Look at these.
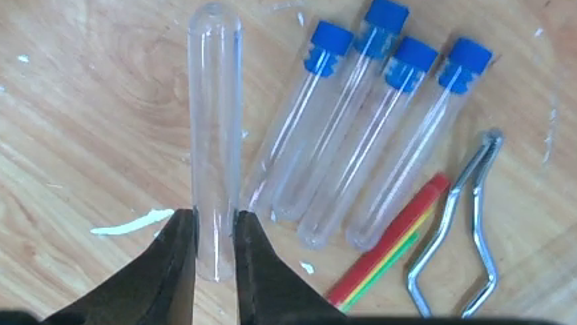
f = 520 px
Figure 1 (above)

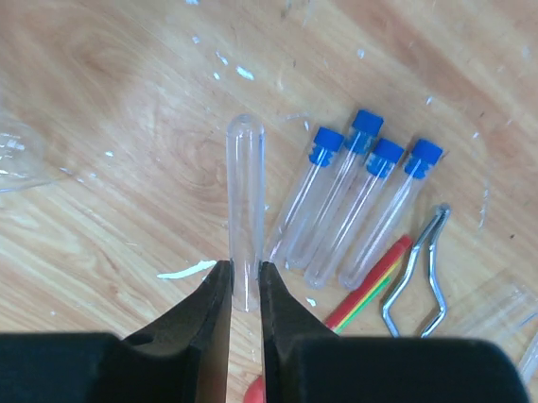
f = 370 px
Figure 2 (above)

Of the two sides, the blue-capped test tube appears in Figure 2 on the right.
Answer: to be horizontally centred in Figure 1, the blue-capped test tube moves left.
